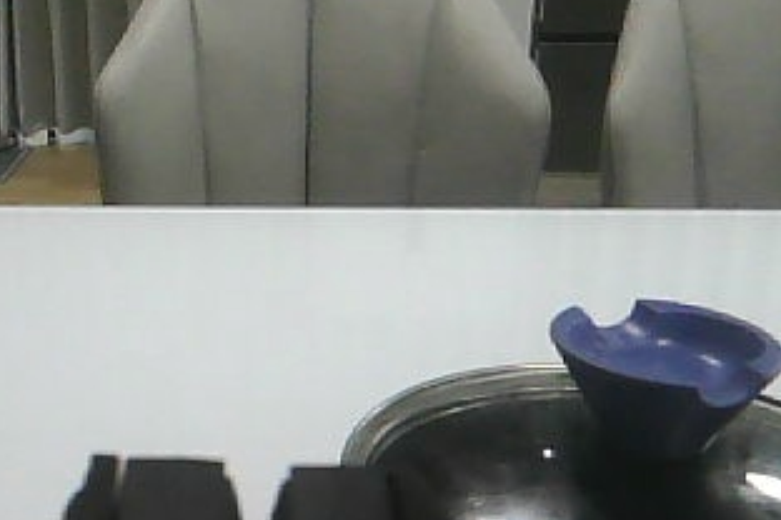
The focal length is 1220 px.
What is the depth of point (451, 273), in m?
0.782
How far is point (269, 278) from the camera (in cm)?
77.0
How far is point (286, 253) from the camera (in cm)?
81.5
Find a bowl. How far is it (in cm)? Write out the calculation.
Position in the image: (669, 373)
Endpoints: (574, 380), (769, 380)
Size in the image = 769 - 574 = 195 px
Physical size ≈ 4.9 cm
Distance from the camera = focal length * physical size / size in the image = 1220 * 4.9 / 195 = 30.7 cm
